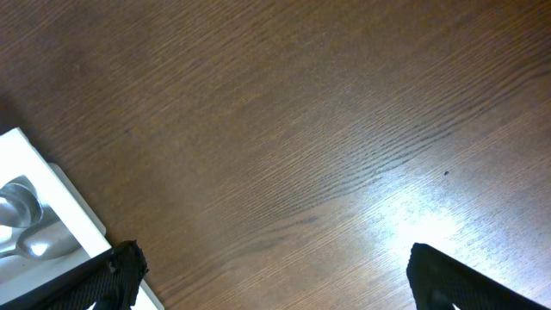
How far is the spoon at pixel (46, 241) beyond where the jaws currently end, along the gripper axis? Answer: Something like 120 millimetres.
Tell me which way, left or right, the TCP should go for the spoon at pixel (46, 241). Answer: Confirmed: left.
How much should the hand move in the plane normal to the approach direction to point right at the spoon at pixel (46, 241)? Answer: Go 203 millimetres left and 103 millimetres down.
